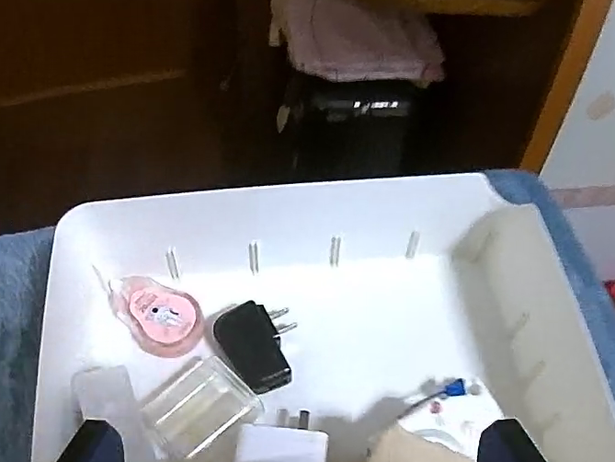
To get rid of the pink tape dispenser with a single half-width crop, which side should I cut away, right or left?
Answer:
left
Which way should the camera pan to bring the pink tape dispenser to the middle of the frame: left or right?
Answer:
left
